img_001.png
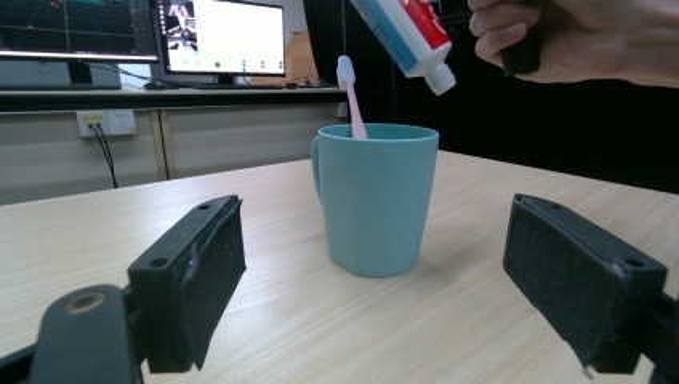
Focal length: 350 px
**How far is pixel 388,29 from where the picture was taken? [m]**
About 0.232 m.

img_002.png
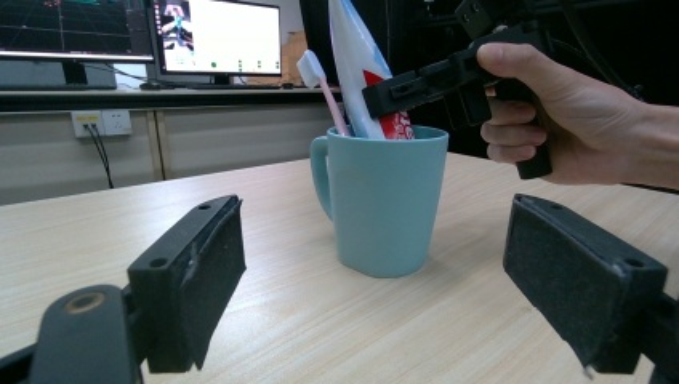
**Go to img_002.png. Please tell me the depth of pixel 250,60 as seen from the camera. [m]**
About 1.716 m.

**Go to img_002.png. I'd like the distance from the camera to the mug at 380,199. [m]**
About 0.227 m.

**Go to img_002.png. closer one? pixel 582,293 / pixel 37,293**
Pixel 582,293.

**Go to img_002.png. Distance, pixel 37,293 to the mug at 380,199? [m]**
About 0.236 m.

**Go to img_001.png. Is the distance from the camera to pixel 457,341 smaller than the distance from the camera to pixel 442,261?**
Yes.

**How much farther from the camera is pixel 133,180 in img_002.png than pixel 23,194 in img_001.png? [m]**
0.202 m.

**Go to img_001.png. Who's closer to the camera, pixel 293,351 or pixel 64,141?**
Pixel 293,351.

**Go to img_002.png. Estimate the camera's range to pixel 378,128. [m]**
About 0.254 m.

